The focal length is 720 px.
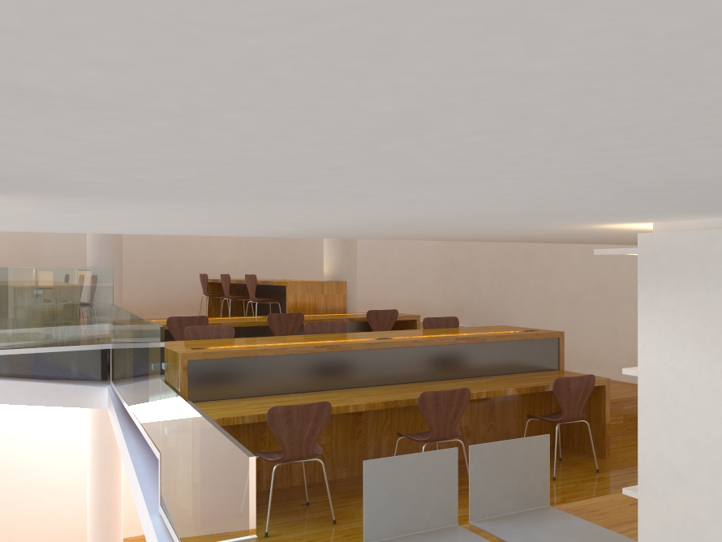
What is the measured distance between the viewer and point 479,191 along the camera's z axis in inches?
45.4

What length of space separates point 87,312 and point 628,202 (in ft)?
21.7

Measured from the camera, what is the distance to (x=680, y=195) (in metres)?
1.23

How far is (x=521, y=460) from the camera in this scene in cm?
323

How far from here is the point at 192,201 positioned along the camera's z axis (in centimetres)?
130

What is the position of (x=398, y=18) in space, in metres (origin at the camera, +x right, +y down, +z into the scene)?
(0.02, -0.13, 0.36)

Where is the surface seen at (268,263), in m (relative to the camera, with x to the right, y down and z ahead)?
(-1.55, -0.13, 11.95)

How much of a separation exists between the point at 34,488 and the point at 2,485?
0.42 metres

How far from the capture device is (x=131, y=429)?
595 cm

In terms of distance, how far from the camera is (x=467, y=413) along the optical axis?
17.8 ft

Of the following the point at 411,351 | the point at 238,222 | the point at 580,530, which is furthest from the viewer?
the point at 411,351

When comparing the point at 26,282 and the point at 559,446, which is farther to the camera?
the point at 26,282

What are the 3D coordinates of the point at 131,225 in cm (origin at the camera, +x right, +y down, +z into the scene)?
(-63, -13, 197)

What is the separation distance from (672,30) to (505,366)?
214 inches

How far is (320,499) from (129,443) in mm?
1943

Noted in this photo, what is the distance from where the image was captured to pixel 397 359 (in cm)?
518

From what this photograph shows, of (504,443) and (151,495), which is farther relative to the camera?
(151,495)

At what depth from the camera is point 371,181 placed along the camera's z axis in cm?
101

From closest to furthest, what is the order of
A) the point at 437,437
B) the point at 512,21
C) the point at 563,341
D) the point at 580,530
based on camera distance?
the point at 512,21 < the point at 580,530 < the point at 437,437 < the point at 563,341

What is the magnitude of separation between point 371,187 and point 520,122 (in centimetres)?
50

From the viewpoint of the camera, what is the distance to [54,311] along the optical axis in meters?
6.94

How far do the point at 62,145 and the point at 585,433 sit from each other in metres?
5.49
